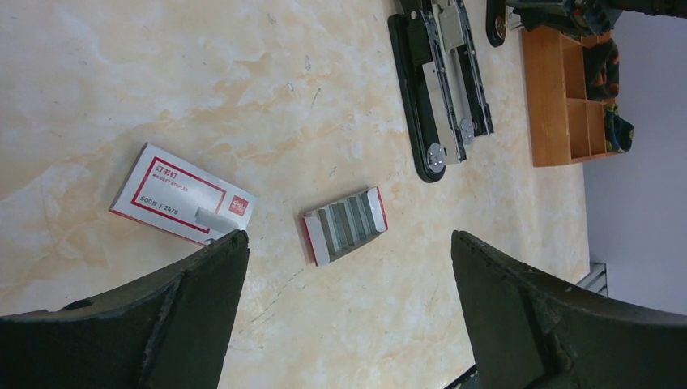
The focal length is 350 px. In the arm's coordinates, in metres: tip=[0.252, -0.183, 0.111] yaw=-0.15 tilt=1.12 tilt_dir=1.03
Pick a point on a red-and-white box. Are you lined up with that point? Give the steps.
Red-and-white box: at (172, 196)
Going straight down, the gripper lands at: (253, 238)
Gap right in the image ≈ -0.052 m
Gap up in the image ≈ 0.022 m
Image right, in the arm's axes = (cos(yaw), sin(yaw)) = (cos(-0.15), sin(-0.15)) = (0.989, -0.149)
Image up, in the arm's axes = (-sin(yaw), cos(yaw)) = (0.149, 0.989)
Move = gap right * image right + gap up * image up = -0.052 * (0.989, -0.149) + 0.022 * (0.149, 0.989) = (-0.048, 0.030) m
New position = tip + move = (0.252, -0.183) + (-0.048, 0.030) = (0.204, -0.153) m
Length of the move = sqrt((-0.048)^2 + 0.030^2) = 0.057 m
Lined up (within 0.02 m)? 0.057 >= 0.02, so no
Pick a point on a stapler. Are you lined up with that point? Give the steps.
Stapler: at (437, 69)
Going straight down, the gripper lands at: (253, 238)
Gap right in the image ≈ 0.154 m
Gap up in the image ≈ 0.150 m
Image right, in the arm's axes = (cos(yaw), sin(yaw)) = (cos(-0.15), sin(-0.15)) = (0.989, -0.149)
Image up, in the arm's axes = (-sin(yaw), cos(yaw)) = (0.149, 0.989)
Move = gap right * image right + gap up * image up = 0.154 * (0.989, -0.149) + 0.150 * (0.149, 0.989) = (0.175, 0.125) m
New position = tip + move = (0.252, -0.183) + (0.175, 0.125) = (0.427, -0.058) m
Length of the move = sqrt(0.175^2 + 0.125^2) = 0.215 m
Lined up (within 0.02 m)? 0.215 >= 0.02, so no
